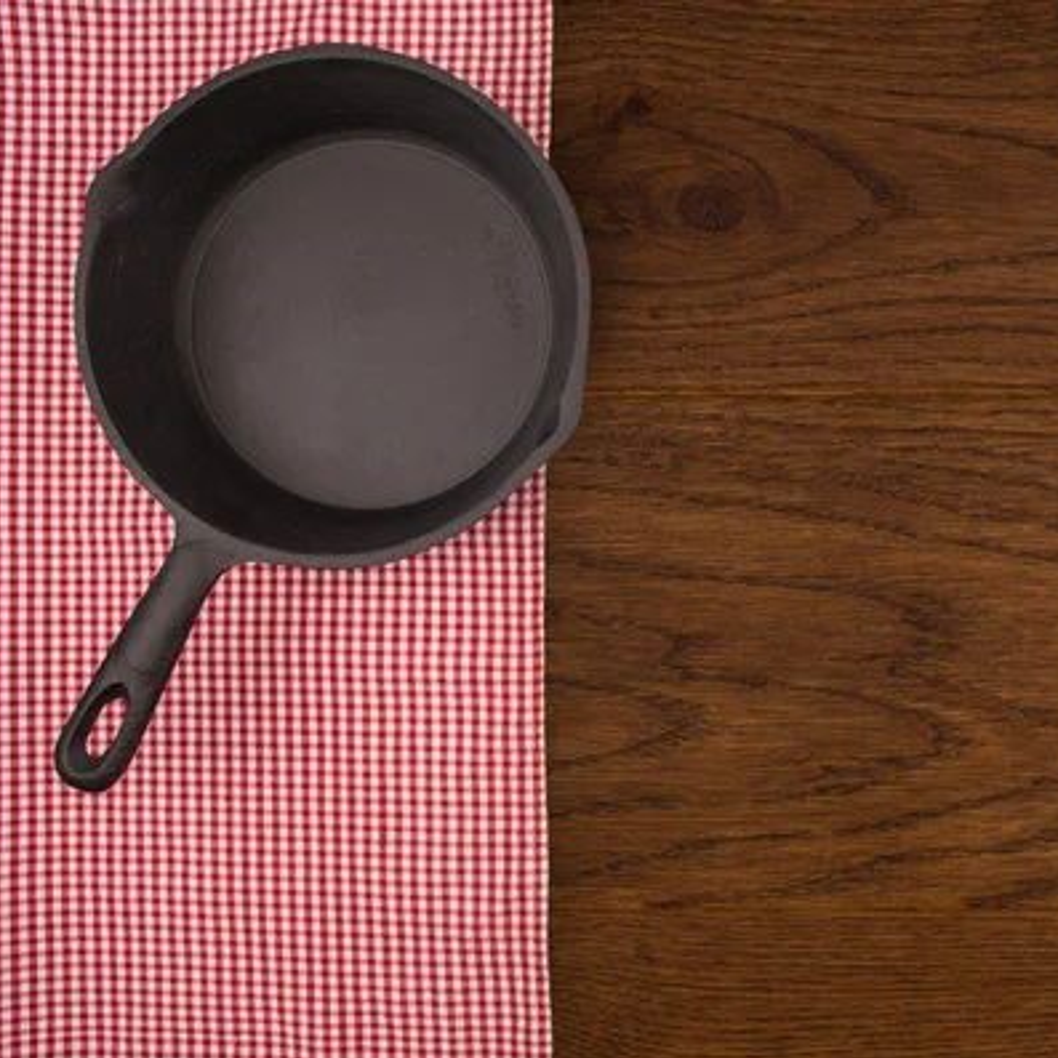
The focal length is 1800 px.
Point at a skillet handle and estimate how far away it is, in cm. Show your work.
Position in the image: (139, 664)
Edges: (73, 784), (206, 542)
Size in pixels = √((206 − 73)² + (784 − 542)²) = 276 px
Actual size ≈ 10.7 cm
Depth = focal length × actual size / size in pixels = 1800 × 10.7 / 276 = 69.8 cm
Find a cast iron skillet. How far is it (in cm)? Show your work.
Position in the image: (318, 334)
Edges: (78, 787), (451, 78)
Size in pixels = √((451 − 78)² + (787 − 78)²) = 801 px
Actual size ≈ 33.6 cm
Depth = focal length × actual size / size in pixels = 1800 × 33.6 / 801 = 75.5 cm
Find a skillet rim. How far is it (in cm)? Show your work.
Position in the image: (568, 358)
Edges: (195, 86), (473, 523)
Size in pixels = √((473 − 195)² + (523 − 86)²) = 518 px
Actual size ≈ 19.9 cm
Depth = focal length × actual size / size in pixels = 1800 × 19.9 / 518 = 69.2 cm
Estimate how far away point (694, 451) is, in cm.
77.7
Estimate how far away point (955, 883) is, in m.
0.784
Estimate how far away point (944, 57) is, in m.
0.779
